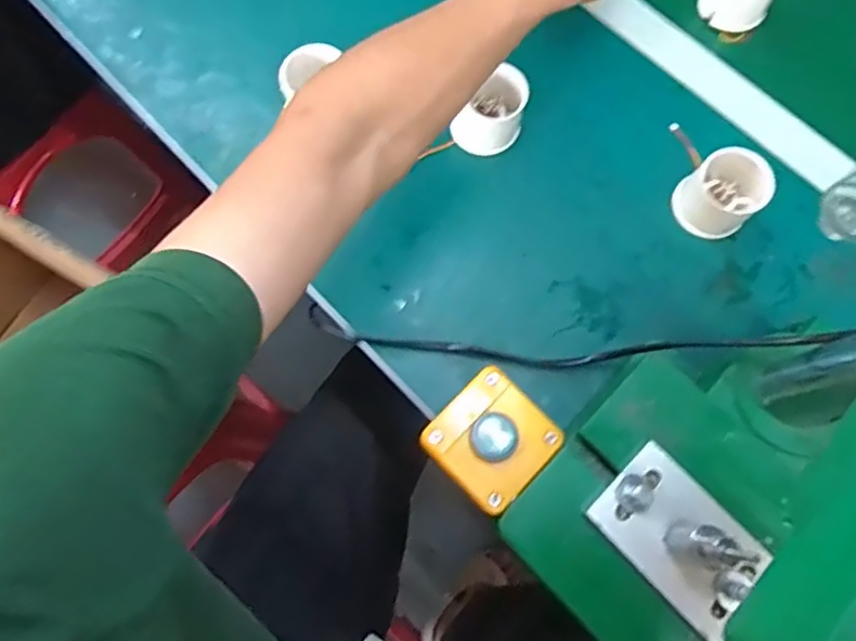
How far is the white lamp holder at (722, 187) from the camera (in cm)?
49.7
